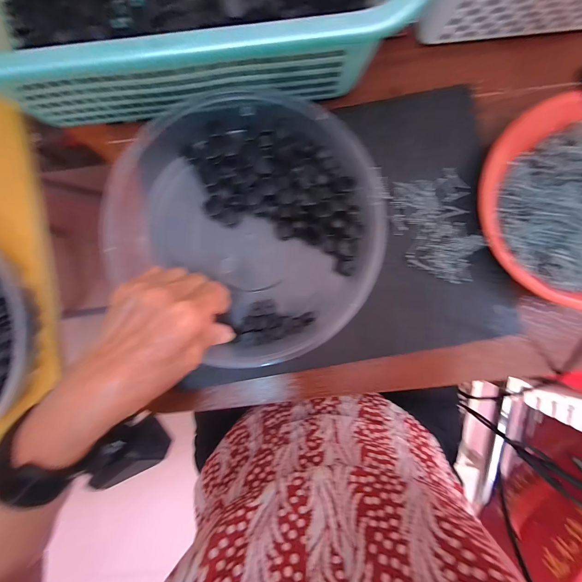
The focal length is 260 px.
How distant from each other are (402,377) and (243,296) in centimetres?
18.2

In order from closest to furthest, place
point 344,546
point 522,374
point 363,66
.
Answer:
point 344,546
point 363,66
point 522,374

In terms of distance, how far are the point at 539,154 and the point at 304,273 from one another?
0.820 feet

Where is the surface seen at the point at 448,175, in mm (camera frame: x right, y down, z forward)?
(152, -112, 248)

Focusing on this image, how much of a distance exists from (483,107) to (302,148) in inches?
7.41

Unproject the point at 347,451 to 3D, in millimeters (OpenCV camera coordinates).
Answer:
(56, 160, 256)

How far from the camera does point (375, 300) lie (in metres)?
0.252

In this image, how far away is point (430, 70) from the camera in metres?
0.268

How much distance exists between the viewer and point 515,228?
23.0 cm

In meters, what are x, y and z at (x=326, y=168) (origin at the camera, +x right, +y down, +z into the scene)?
(0.033, -0.114, 0.238)

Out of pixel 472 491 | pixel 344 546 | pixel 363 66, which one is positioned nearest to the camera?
pixel 344 546

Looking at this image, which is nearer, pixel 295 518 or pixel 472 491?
pixel 295 518

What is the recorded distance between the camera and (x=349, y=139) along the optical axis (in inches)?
8.71

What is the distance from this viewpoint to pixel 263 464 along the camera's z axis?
265mm

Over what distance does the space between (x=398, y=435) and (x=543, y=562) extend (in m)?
0.319

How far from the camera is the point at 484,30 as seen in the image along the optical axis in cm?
24.6

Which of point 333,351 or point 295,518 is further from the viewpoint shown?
point 333,351

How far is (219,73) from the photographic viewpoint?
0.682 ft

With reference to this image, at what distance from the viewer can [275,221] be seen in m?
0.245

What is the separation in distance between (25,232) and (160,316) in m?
0.258

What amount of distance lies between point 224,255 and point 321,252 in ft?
0.315

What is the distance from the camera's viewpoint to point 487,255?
242 mm

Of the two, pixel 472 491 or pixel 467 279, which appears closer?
pixel 467 279
